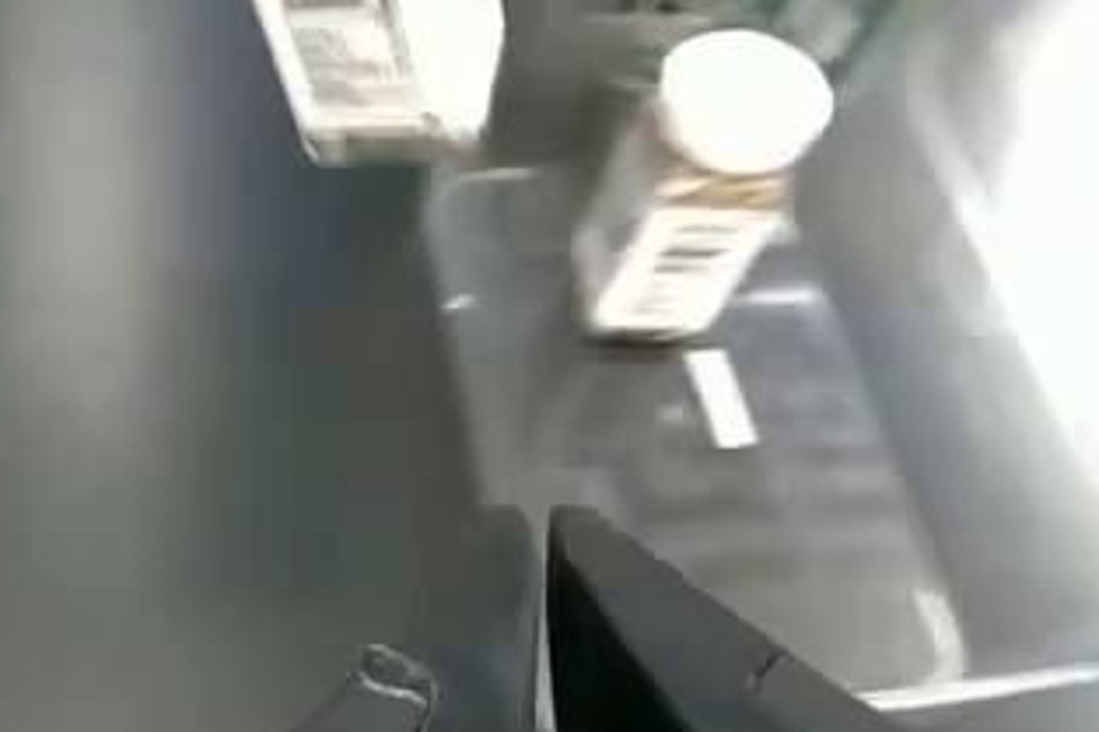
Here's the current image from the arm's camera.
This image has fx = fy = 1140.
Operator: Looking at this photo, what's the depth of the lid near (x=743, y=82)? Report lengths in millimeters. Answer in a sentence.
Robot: In camera coordinates, the lid near (x=743, y=82) has a depth of 332 mm.
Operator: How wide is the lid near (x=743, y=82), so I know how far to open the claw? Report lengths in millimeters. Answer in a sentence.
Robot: To grasp the lid near (x=743, y=82), the gripper must open about 50 mm.
